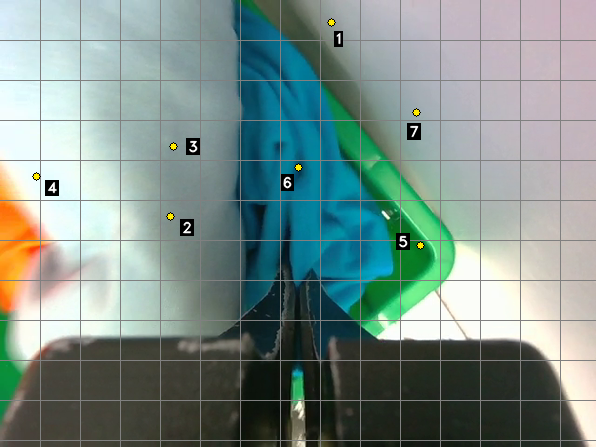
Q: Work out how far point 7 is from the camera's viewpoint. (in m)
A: 0.118m.
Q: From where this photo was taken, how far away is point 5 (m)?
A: 0.170m.
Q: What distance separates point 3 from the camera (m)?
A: 0.123m.
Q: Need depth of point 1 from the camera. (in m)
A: 0.133m.
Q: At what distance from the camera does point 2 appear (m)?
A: 0.124m.
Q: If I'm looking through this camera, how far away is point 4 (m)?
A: 0.122m.
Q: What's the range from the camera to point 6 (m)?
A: 0.137m.
